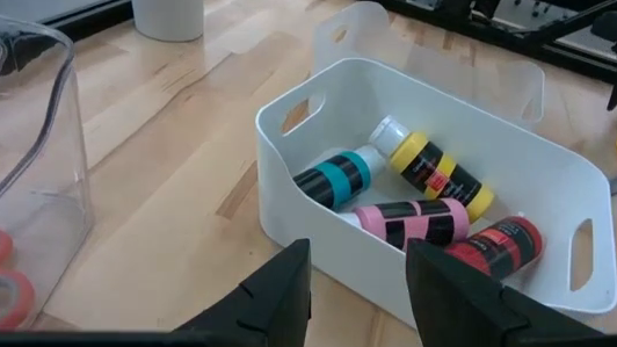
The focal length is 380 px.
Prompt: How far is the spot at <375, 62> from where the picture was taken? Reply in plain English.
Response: From where the picture was taken, the spot at <375, 62> is about 28.1 cm away.

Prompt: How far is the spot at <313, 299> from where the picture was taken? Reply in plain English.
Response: From where the picture was taken, the spot at <313, 299> is about 21.9 cm away.

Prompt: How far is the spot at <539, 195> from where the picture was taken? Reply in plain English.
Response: From where the picture was taken, the spot at <539, 195> is about 25.5 cm away.

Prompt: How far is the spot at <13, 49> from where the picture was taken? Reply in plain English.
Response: From where the picture was taken, the spot at <13, 49> is about 19.4 cm away.

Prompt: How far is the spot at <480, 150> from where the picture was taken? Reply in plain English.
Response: From where the picture was taken, the spot at <480, 150> is about 26.8 cm away.

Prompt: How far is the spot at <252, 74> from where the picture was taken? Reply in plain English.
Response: From where the picture was taken, the spot at <252, 74> is about 40.2 cm away.

